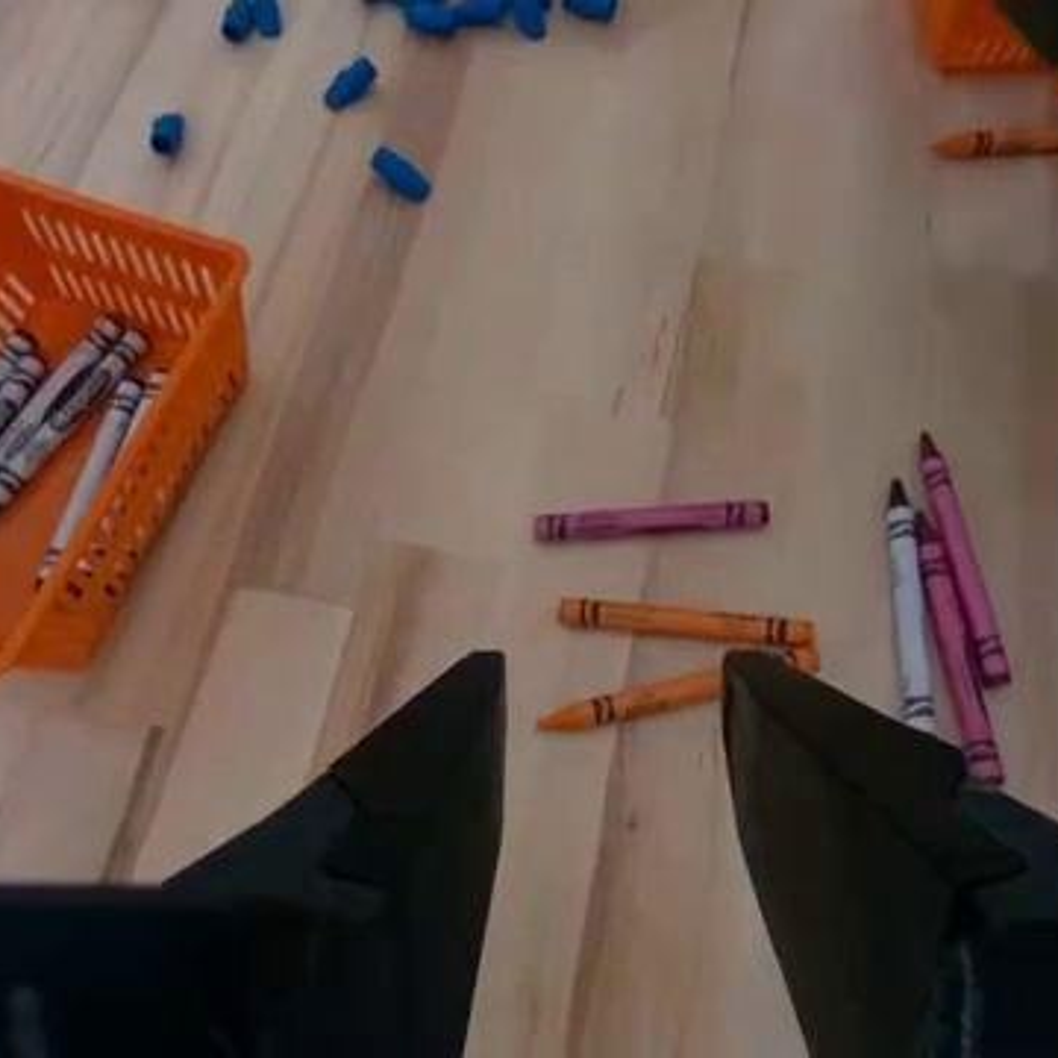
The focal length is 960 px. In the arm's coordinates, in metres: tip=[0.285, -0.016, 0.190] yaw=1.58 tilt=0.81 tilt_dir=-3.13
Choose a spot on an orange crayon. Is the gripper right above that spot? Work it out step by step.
Orange crayon: pixel (639, 618)
Going straight down, the gripper lands at: (578, 894)
Offset right in the image ≈ 0.021 m
Offset up in the image ≈ 0.084 m
Image right, in the arm's axes = (cos(yaw), sin(yaw)) = (cos(1.58), sin(1.58)) = (-0.009, 1.000)
Image up, in the arm's axes = (-sin(yaw), cos(yaw)) = (-1.000, -0.009)
Move = offset right * image right + offset up * image up = 0.021 * (-0.009, 1.000) + 0.084 * (-1.000, -0.009) = (-0.084, 0.020) m
New position = tip + move = (0.285, -0.016) + (-0.084, 0.020) = (0.201, 0.004) m
Length of the move = sqrt((-0.084)^2 + 0.020^2) = 0.086 m
Lined up (within 0.02 m)? 0.086 >= 0.02, so no
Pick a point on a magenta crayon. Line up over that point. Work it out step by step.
Magenta crayon: pixel (938, 486)
Going straight down, the gripper lands at: (578, 894)
Offset right in the image ≈ 0.125 m
Offset up in the image ≈ 0.131 m
Image right, in the arm's axes = (cos(yaw), sin(yaw)) = (cos(1.58), sin(1.58)) = (-0.009, 1.000)
Image up, in the arm's axes = (-sin(yaw), cos(yaw)) = (-1.000, -0.009)
Move = offset right * image right + offset up * image up = 0.125 * (-0.009, 1.000) + 0.131 * (-1.000, -0.009) = (-0.132, 0.124) m
New position = tip + move = (0.285, -0.016) + (-0.132, 0.124) = (0.153, 0.108) m
Length of the move = sqrt((-0.132)^2 + 0.124^2) = 0.181 m
Already lined up (within 0.02 m)? 0.181 >= 0.02, so no
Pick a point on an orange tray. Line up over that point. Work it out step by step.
Orange tray: pixel (19, 254)
Going straight down, the gripper lands at: (578, 894)
Offset right in the image ≈ -0.200 m
Offset up in the image ≈ 0.211 m
Image right, in the arm's axes = (cos(yaw), sin(yaw)) = (cos(1.58), sin(1.58)) = (-0.009, 1.000)
Image up, in the arm's axes = (-sin(yaw), cos(yaw)) = (-1.000, -0.009)
Move = offset right * image right + offset up * image up = -0.200 * (-0.009, 1.000) + 0.211 * (-1.000, -0.009) = (-0.209, -0.202) m
New position = tip + move = (0.285, -0.016) + (-0.209, -0.202) = (0.076, -0.218) m
Length of the move = sqrt((-0.209)^2 + (-0.202)^2) = 0.291 m
Already lined up (within 0.02 m)? 0.291 >= 0.02, so no
